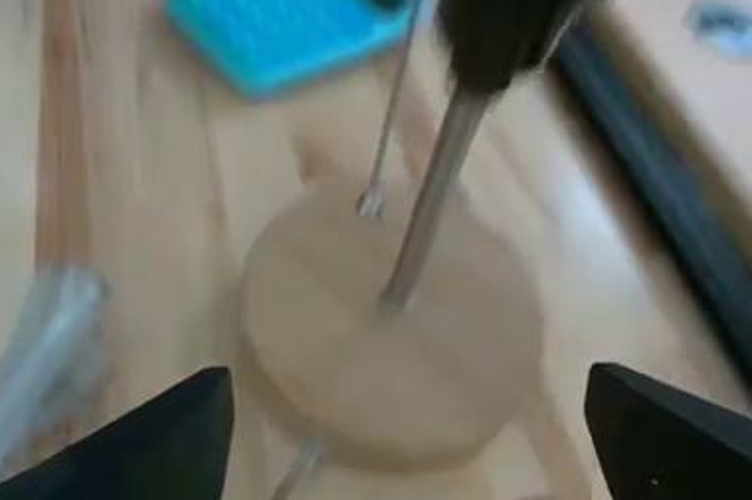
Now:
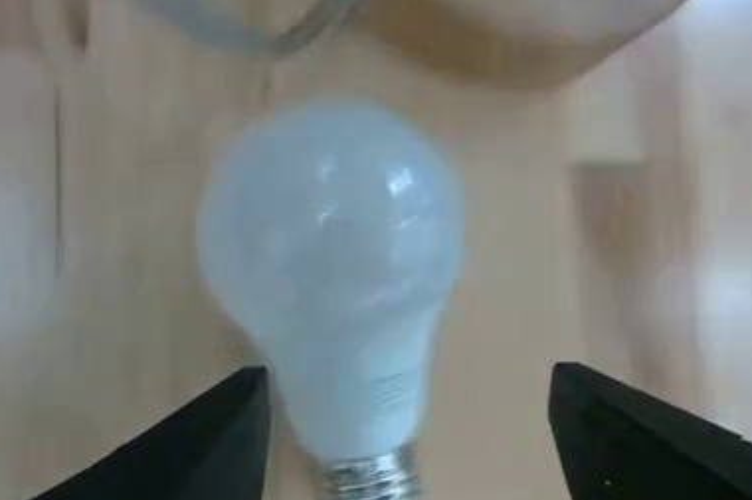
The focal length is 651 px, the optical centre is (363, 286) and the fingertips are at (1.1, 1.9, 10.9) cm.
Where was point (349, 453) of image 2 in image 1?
out of view
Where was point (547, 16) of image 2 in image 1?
[441, 435]
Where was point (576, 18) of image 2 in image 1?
[460, 432]
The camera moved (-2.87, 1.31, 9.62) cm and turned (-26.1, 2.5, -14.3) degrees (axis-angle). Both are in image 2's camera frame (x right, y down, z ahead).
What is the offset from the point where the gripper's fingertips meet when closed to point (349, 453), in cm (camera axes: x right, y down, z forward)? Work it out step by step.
Same point in image 1: out of view, so can't triangulate
Estimated depth: about 14.6 cm
Right of the camera = (x - centre x) * depth / focal length = (349 - 363) * 14.6 / 651 = -0.3 cm
Down from the camera = (y - centre y) * depth / focal length = (453 - 286) * 14.6 / 651 = 3.7 cm
Offset = (right, down, depth) - fingertips = (-0.3, 3.7, 14.6) - (1.1, 1.9, 10.9) = (-1.4, 1.8, 3.7) cm
Between the fingers? no
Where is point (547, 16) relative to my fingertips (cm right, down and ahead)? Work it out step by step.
Same point in image 1: (441, 435)
Lens distortion: small
Corrected for the turn = (441, 435) rotated by (26.1, -2.5, 14.3) degrees = (410, 147)
Shift in x = 410 - 547 = -137 px
Pixels from centre = 410 - 363 = 47 px
Depth = (focal length * move right - pixels from centre * move ahead) / shift = (651 * (-2.87) - 47 * 9.62) / (-137) = (-1868.37 - 452.14) / (-137) = -2320.51 / (-137) = 16.9 cm
Right of the camera = (x - centre x) * depth / focal length = (547 - 363) * 16.9 / 651 = 4.8 cm
Down from the camera = (y - centre y) * depth / focal length = (16 - 286) * 16.9 / 651 = -7.0 cm
Offset = (right, down, depth) - fingertips = (4.8, -7.0, 16.9) - (1.1, 1.9, 10.9) = (3.7, -8.9, 6.0) cm
Between the fingers? no
